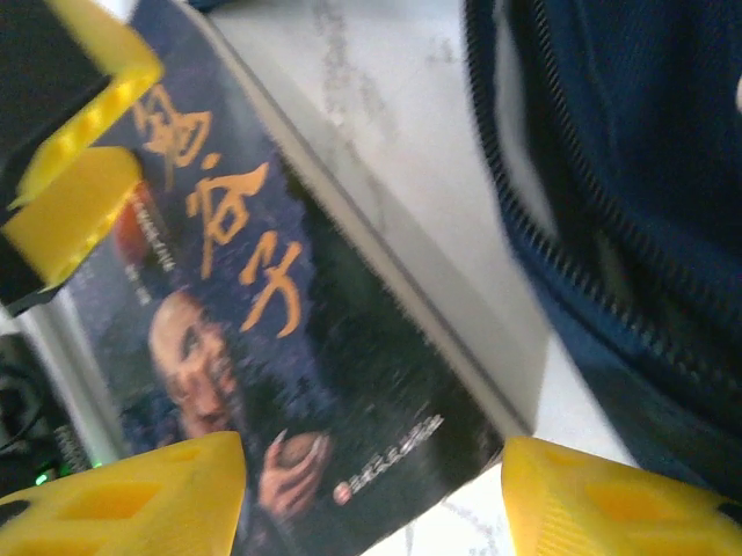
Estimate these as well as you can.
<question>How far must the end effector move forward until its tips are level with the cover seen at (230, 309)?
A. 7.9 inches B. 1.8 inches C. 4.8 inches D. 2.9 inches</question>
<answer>D</answer>
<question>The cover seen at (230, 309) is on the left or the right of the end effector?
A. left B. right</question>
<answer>A</answer>
